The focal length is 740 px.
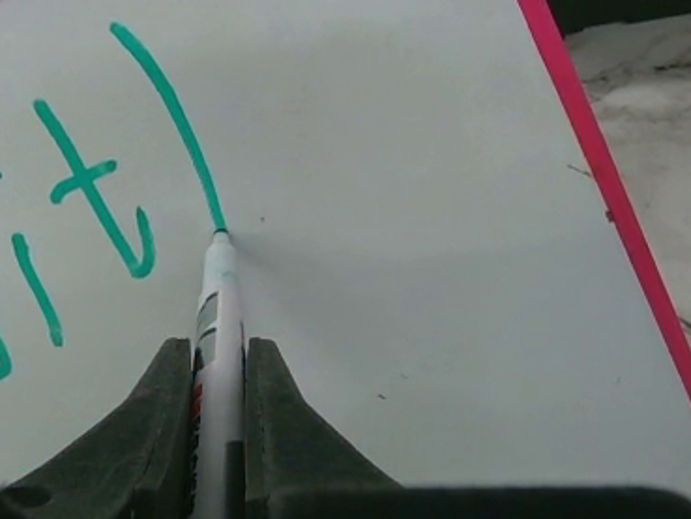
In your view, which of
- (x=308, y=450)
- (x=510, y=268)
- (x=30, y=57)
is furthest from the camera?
(x=510, y=268)

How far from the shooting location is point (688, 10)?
13.48 inches

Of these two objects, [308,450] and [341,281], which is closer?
[308,450]

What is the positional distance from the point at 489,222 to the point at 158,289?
0.090 meters

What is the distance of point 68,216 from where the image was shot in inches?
6.96

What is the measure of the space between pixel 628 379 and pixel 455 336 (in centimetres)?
5.8

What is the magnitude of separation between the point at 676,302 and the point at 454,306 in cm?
15.0

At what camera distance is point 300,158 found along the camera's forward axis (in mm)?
185

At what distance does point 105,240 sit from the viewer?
0.594ft

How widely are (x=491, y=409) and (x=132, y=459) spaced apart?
0.153 m

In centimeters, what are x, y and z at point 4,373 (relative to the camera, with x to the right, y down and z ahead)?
(-9.1, 3.1, 18.7)

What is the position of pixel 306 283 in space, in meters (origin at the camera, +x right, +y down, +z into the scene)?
(-0.011, 0.006, 0.197)

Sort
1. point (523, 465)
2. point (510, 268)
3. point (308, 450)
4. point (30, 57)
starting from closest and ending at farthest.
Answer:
point (308, 450) < point (30, 57) < point (510, 268) < point (523, 465)

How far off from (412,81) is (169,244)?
7.3 centimetres

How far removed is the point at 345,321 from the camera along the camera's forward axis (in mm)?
203

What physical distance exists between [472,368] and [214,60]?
11.3 centimetres

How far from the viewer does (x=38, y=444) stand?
0.196 metres

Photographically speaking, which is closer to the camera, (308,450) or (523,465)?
(308,450)

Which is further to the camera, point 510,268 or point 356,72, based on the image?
point 510,268

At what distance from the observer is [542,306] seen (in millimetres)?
215

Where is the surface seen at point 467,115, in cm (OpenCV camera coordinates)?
(3.0, -3.6, 19.0)

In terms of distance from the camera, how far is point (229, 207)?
0.185 m

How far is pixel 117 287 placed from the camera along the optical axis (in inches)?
7.32
